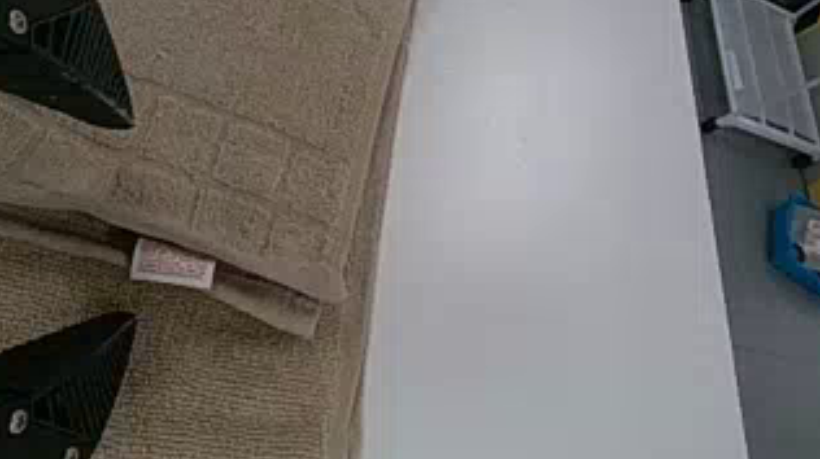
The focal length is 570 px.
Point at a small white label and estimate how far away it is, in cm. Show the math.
Position in the image: (162, 265)
Edge pixels: (133, 258), (215, 270)
Size in pixels = sqrt((215 - 133)**2 + (270 - 258)**2) = 83 px
Real size ~ 2.8 cm
Depth = focal length * real size / size in pixels = 570 * 2.8 / 83 = 19.2 cm
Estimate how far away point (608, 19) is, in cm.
34.9
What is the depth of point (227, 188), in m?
0.213
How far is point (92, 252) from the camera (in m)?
0.191
